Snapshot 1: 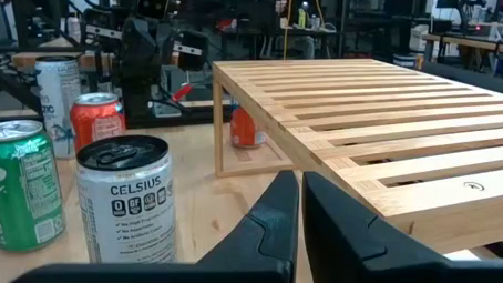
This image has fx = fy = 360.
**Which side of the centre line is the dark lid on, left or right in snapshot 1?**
left

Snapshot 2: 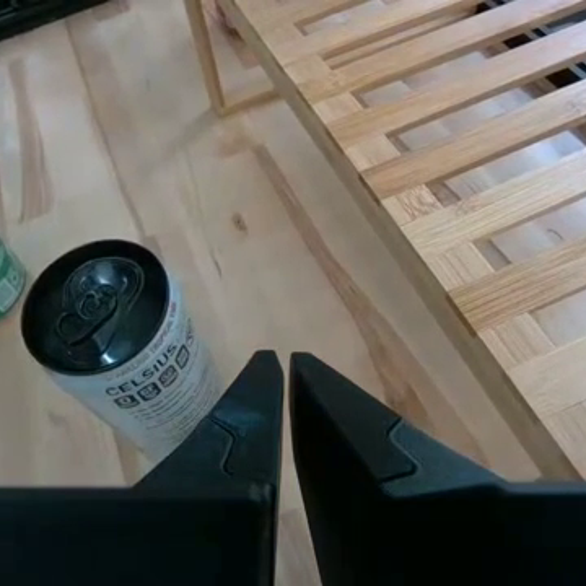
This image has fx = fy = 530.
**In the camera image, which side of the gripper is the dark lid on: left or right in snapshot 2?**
left

